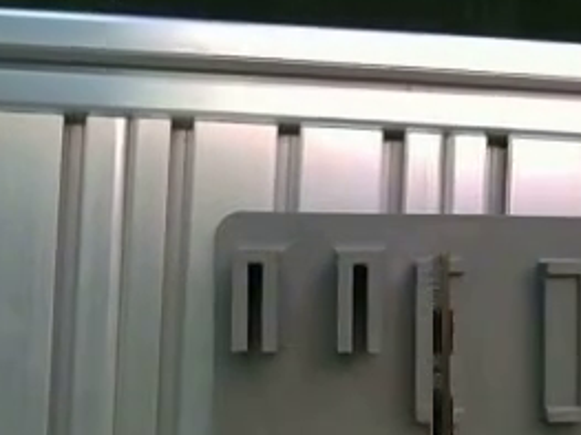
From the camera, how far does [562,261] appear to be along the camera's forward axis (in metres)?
0.31

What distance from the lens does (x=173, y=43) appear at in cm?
33.3

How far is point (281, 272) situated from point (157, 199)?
0.06 metres

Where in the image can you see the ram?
(445, 402)

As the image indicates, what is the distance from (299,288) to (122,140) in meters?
0.09

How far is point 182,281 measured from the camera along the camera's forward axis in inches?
12.94

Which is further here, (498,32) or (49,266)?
(498,32)

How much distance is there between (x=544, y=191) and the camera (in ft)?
1.07

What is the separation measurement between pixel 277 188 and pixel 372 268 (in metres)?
0.05

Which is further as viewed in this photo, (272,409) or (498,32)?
(498,32)

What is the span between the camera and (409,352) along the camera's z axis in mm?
317

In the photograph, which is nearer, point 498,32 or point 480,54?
point 480,54

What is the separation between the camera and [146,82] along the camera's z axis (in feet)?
1.10

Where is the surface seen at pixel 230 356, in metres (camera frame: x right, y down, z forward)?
(-0.021, 0.051, 0.320)

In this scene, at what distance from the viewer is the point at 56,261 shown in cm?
33.2

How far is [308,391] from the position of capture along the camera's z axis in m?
0.32

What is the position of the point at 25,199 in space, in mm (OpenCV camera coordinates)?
(-96, -6, 333)

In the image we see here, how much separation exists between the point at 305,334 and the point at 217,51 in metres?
0.11
